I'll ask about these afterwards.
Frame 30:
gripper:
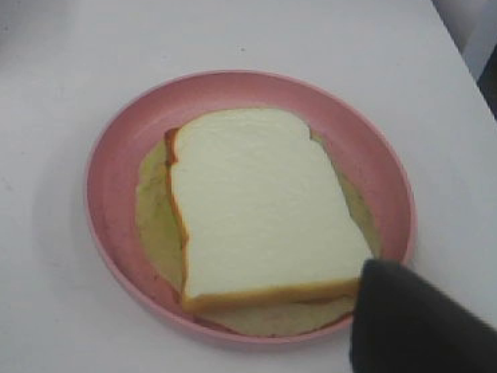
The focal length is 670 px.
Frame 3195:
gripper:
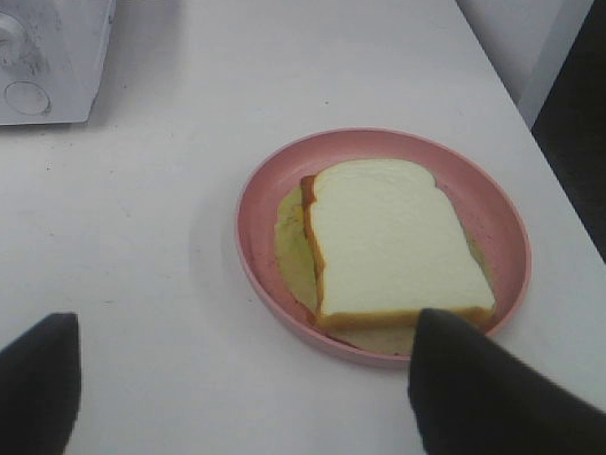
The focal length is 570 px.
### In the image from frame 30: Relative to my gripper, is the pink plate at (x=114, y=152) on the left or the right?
left

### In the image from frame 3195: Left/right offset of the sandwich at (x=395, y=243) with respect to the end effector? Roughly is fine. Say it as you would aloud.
right: one hundred four millimetres

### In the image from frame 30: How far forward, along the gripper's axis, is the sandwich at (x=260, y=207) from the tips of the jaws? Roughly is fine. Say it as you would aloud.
two hundred forty-eight millimetres

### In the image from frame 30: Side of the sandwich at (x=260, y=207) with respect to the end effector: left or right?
right

